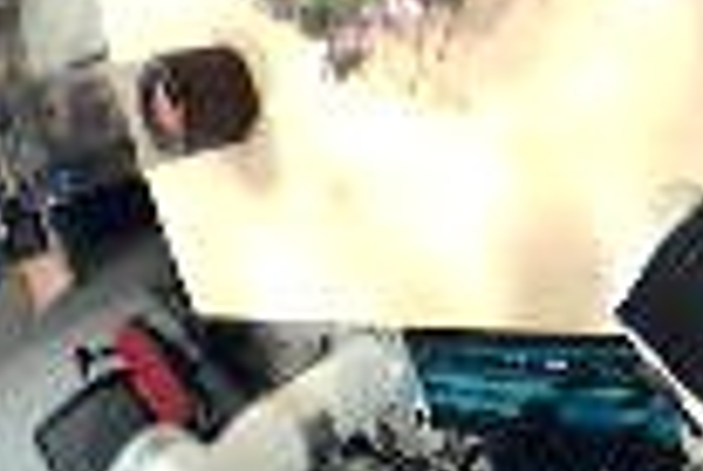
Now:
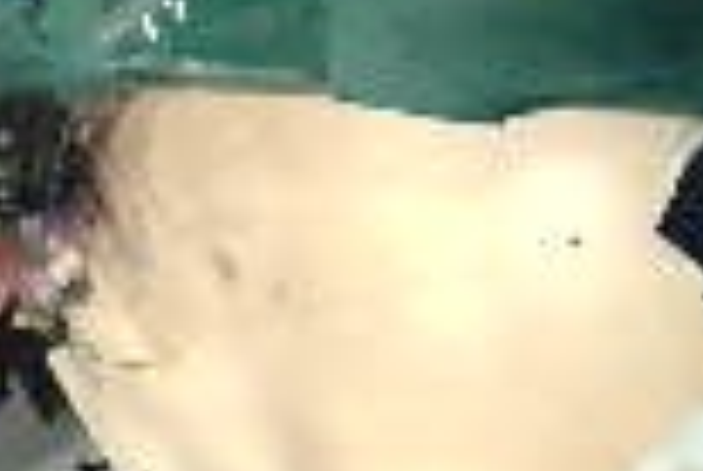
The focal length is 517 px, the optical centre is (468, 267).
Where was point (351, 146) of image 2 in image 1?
out of view
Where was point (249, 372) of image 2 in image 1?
[579, 89]
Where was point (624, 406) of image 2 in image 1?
out of view
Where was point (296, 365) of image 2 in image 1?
[633, 76]
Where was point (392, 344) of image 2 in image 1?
out of view
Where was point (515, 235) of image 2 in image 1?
out of view
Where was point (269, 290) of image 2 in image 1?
[636, 32]
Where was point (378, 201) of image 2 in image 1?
out of view
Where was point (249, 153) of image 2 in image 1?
out of view
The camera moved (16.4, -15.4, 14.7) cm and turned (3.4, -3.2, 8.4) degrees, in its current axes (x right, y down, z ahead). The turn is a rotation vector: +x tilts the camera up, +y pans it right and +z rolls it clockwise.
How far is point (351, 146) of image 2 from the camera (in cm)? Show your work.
Match in image 1: out of view, so can't triangulate
Depth by eye ≈ 11.3 cm
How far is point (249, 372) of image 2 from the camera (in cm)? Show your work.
Match in image 1: (579, 89)
Lens distortion: too large to triangulate
Depth by eye ≈ 19.4 cm
